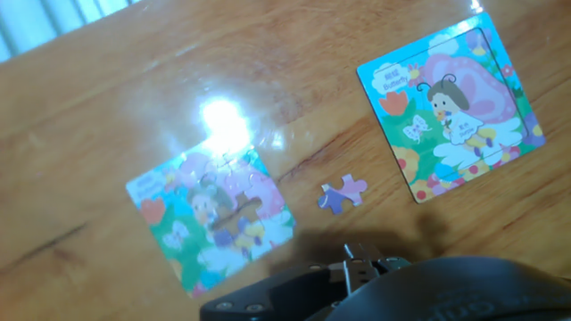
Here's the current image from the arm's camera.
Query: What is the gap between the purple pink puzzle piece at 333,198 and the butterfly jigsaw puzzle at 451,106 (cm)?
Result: 3.7 centimetres
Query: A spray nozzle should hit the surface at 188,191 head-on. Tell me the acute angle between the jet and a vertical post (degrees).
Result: 0°
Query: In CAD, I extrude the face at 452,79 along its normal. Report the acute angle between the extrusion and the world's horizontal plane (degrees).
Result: 89°
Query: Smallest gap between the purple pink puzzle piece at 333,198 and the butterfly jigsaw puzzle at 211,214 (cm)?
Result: 2.8 centimetres
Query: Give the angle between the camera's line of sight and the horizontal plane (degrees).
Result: 85°
